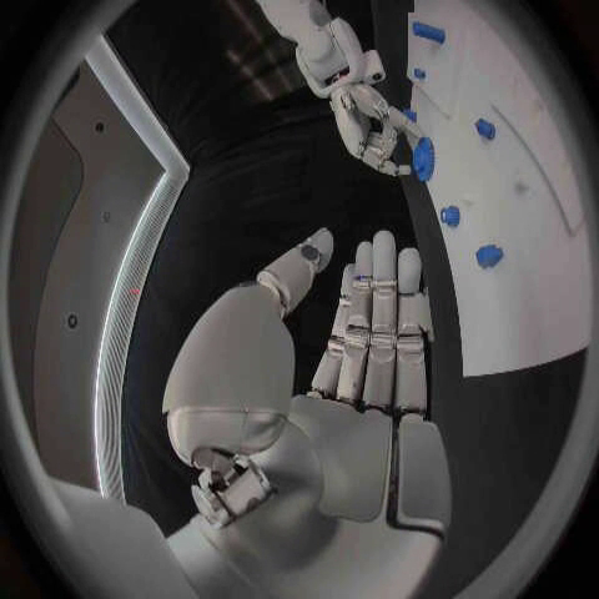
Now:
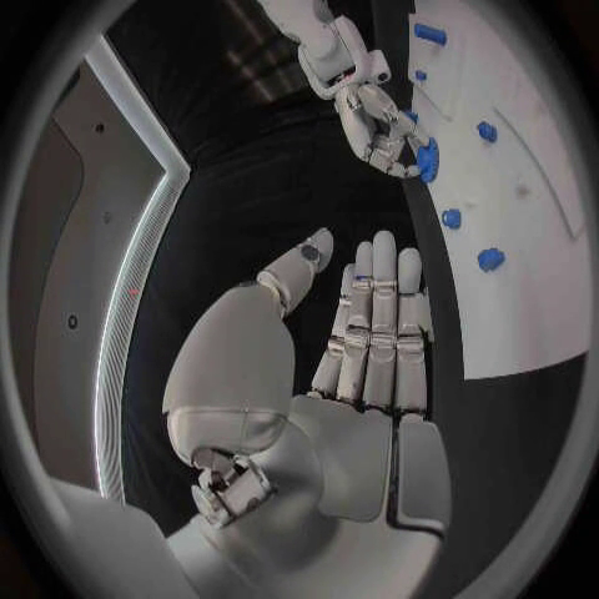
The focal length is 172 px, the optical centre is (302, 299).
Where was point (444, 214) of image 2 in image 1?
[443, 212]
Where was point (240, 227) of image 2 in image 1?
[239, 227]
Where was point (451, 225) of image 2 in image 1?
[450, 223]
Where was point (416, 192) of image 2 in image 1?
[415, 191]
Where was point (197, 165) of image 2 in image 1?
[197, 164]
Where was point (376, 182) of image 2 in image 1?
[376, 181]
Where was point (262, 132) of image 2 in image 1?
[262, 132]
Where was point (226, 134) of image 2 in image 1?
[226, 133]
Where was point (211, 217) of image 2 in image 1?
[211, 217]
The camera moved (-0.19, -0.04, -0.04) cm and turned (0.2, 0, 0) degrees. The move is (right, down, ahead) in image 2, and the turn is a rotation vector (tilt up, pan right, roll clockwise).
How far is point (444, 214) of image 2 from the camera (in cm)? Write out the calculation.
Match in image 1: (443, 212)
Lens distortion: too large to triangulate
Depth by eye ≈ 16.5 cm
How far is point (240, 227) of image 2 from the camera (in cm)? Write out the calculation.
Match in image 1: (239, 227)
Lens distortion: too large to triangulate
Depth by eye ≈ 86.6 cm
